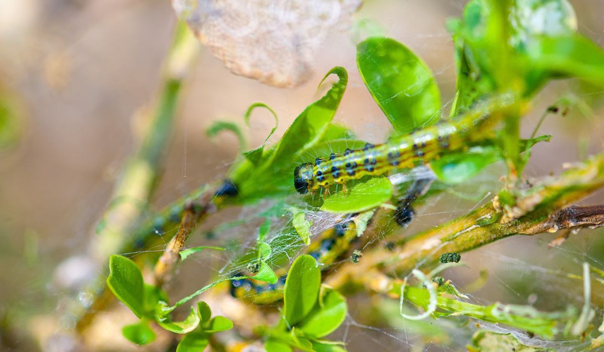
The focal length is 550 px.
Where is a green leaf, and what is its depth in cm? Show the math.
Position in the image: (288, 146)
Opposite edges: (244, 199), (347, 74)
Size in the image = sqrt((347 - 244)**2 + (199 - 74)**2) = 162 px
Real size ~ 2.2 cm
Distance = focal length * real size / size in the image = 550 * 2.2 / 162 = 7.5 cm
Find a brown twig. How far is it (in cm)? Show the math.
Position in the image: (181, 237)
Opposite edges: (155, 283), (208, 192)
Size in the image = sqrt((208 - 155)**2 + (283 - 192)**2) = 105 px
Real size ~ 1.5 cm
Distance = focal length * real size / size in the image = 550 * 1.5 / 105 = 7.9 cm
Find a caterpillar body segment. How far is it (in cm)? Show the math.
Position in the image: (399, 150)
Opposite edges: (293, 184), (507, 103)
Size in the image = sqrt((507 - 293)**2 + (184 - 103)**2) = 229 px
Real size ~ 3.0 cm
Distance = focal length * real size / size in the image = 550 * 3.0 / 229 = 7.2 cm
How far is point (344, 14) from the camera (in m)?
0.087
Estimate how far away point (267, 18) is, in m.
0.090
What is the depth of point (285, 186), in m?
0.079
